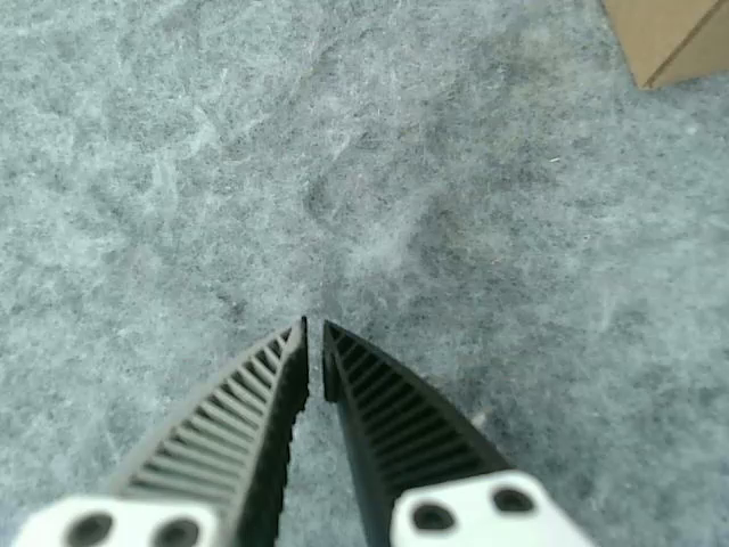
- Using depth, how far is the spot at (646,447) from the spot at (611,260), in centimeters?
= 5.2
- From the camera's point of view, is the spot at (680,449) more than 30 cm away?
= no
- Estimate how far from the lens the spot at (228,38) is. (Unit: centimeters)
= 17.3
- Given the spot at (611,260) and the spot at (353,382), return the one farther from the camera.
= spot at (611,260)
